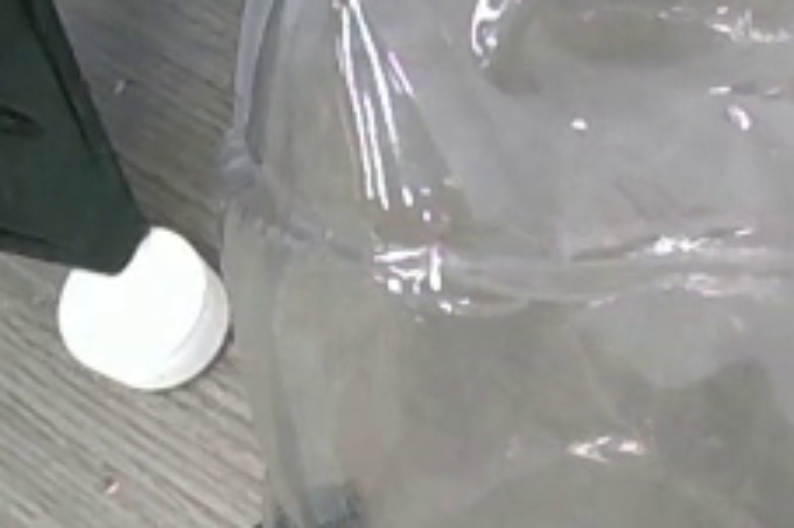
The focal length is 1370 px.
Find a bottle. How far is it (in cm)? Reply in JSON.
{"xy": [641, 127], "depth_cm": 12.9}
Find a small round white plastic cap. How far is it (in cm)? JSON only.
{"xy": [152, 323], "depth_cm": 27.1}
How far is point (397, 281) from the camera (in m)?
0.121
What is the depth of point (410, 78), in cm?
12.8
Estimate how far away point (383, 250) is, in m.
0.122
